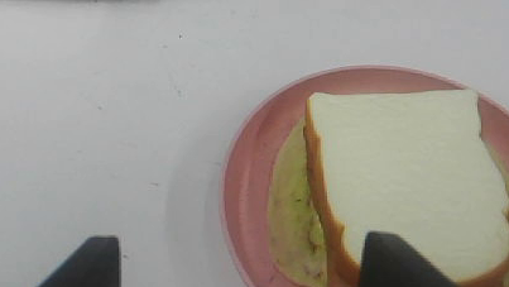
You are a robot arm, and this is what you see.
Would cropping away the right half of this picture keep the sandwich at 409,185 in view? Format: JSON
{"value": "no"}
If the gripper moves right in the camera's view, relative to the sandwich at 409,185 is it heading away from it or toward it? Format: JSON
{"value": "toward it"}
